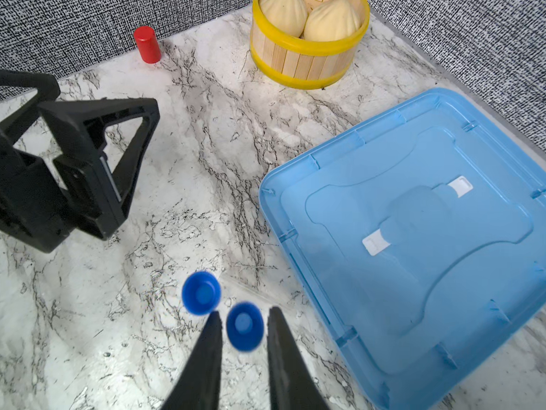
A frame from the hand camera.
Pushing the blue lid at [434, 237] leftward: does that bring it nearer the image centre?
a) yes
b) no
a
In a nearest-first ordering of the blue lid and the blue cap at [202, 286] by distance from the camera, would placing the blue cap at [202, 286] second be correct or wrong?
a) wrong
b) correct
a
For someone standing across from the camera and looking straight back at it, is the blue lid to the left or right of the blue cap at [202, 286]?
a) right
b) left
b
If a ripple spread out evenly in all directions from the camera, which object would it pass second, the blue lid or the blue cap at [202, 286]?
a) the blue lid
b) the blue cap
a
